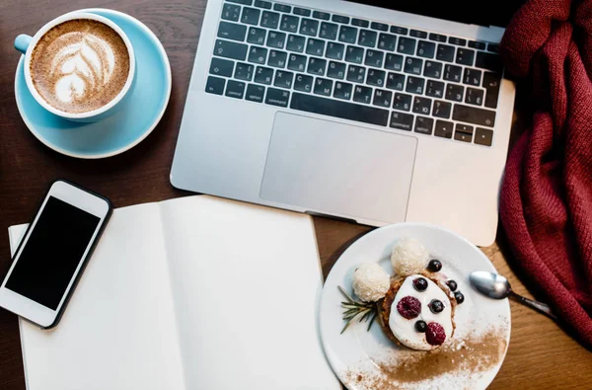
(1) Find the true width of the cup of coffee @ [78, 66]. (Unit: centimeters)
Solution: Around 9.4cm across.
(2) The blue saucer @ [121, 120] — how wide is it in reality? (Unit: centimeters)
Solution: 13.8cm, roughly.
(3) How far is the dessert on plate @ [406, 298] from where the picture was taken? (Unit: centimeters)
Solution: Around 77.3cm.
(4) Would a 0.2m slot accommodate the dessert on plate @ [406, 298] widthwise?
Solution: yes
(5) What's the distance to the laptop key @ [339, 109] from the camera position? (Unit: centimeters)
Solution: I'd estimate 80.0cm.
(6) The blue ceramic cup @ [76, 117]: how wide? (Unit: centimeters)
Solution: The blue ceramic cup @ [76, 117]: about 9.6cm.
